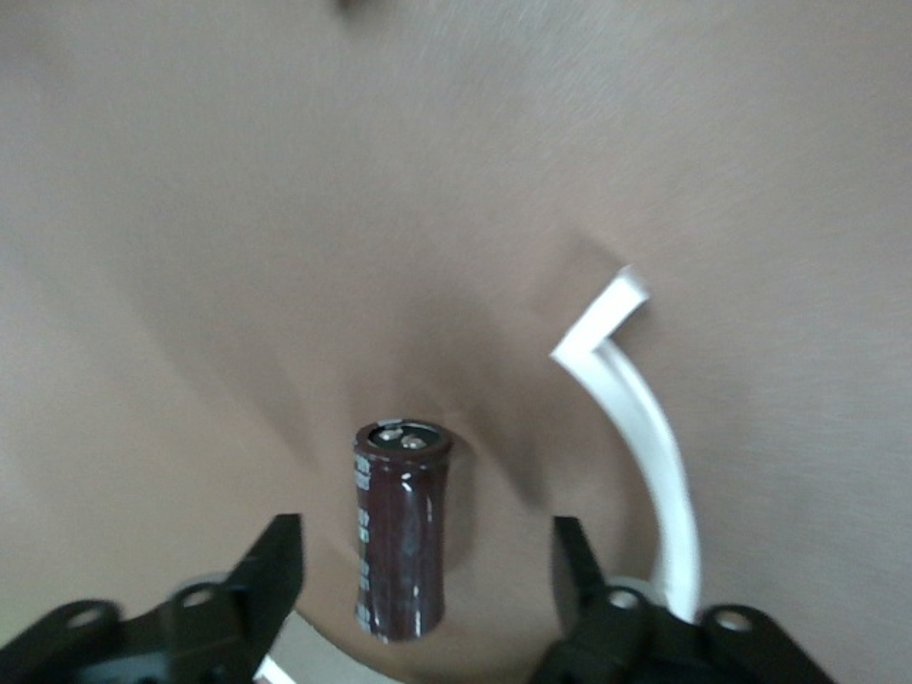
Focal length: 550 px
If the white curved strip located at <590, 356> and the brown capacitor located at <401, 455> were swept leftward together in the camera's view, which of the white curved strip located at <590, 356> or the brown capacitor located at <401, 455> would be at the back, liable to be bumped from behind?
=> The white curved strip
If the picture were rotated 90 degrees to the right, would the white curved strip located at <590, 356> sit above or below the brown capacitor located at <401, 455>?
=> Below
